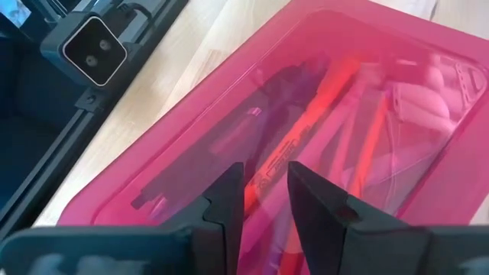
Q: lateral offset of the lid from the end effector's fingertips.
right by 5.8 cm

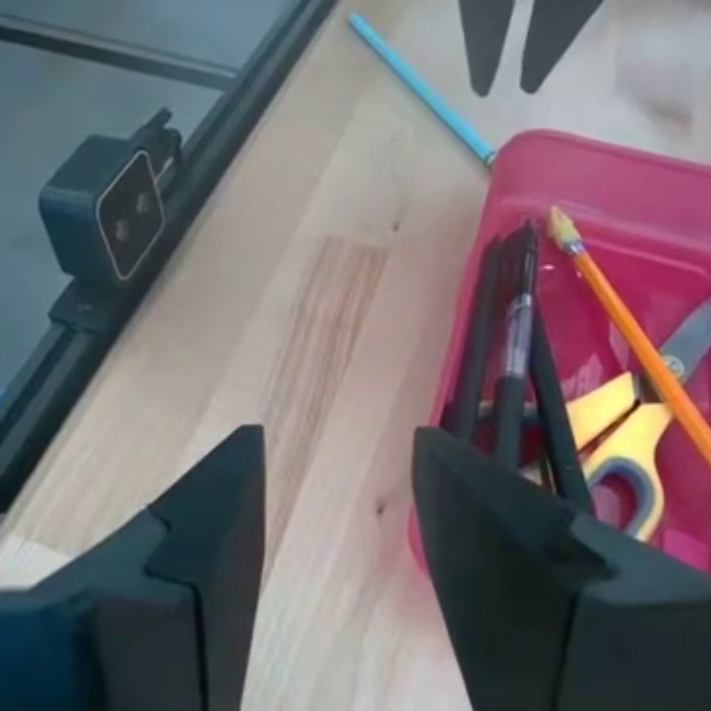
Q: lateral offset of the blue pencil from the end effector's fingertips.
right by 8.2 cm

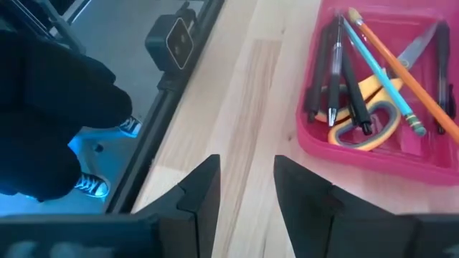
Q: lateral offset of the blue pen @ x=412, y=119 from the end effector's fingertips.
right by 14.3 cm

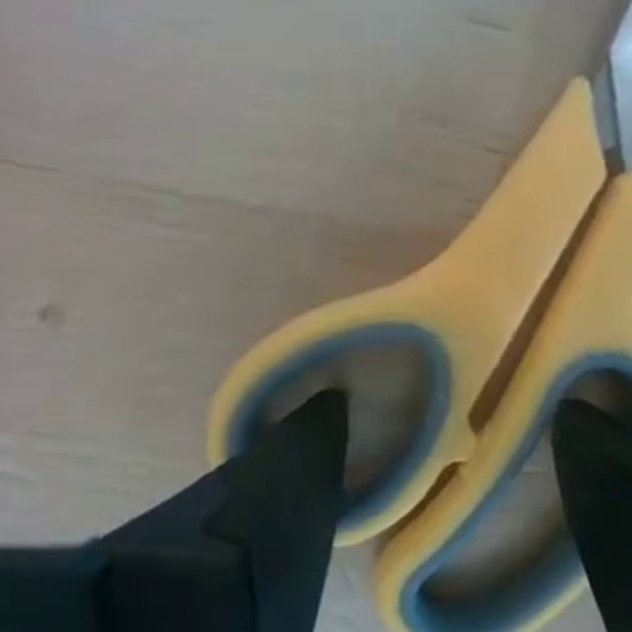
Q: lateral offset of the yellow-handled scissors from the end effector's fingertips.
right by 1.7 cm

